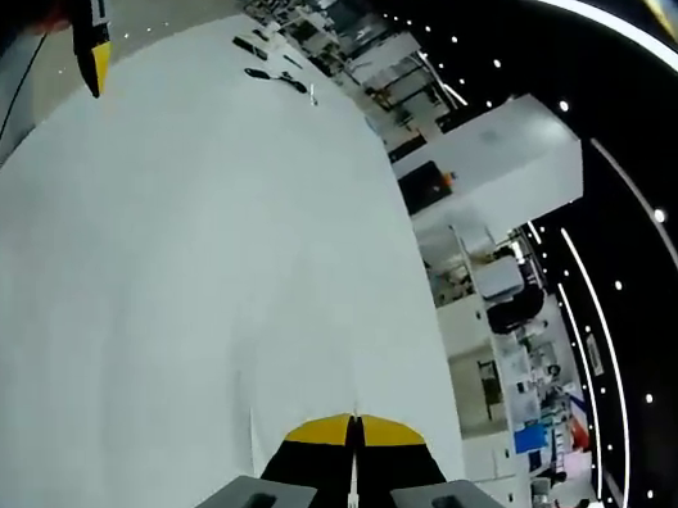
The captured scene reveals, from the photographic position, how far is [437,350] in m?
0.814

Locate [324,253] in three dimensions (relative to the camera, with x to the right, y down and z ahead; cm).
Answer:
(-3.1, -0.1, 56.5)

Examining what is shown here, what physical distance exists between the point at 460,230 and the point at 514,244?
135.15 inches

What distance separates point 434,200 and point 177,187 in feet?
9.069

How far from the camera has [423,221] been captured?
9.651 feet

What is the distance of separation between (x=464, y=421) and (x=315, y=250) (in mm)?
3976

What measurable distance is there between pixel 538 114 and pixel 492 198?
1.333m

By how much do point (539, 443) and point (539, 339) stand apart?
178.96 inches

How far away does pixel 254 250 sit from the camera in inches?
16.53

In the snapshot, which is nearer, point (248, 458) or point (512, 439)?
point (248, 458)

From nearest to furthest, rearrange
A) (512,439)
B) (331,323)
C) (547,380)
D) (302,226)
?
(331,323) → (302,226) → (512,439) → (547,380)

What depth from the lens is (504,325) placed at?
209.8 centimetres

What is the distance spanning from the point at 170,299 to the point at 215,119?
15.48 inches

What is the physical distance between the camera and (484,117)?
2795 millimetres

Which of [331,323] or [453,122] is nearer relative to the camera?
[331,323]

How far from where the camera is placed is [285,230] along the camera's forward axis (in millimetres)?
503

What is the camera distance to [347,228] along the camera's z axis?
694 mm

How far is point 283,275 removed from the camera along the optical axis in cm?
44.5

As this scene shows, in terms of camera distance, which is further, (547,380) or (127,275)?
(547,380)

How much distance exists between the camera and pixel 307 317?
1.449 feet

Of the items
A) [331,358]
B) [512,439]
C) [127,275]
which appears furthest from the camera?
[512,439]

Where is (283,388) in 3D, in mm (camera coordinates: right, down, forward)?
(-80, 183, 337)

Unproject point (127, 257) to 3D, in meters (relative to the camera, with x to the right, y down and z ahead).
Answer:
(-0.249, -0.005, 0.249)
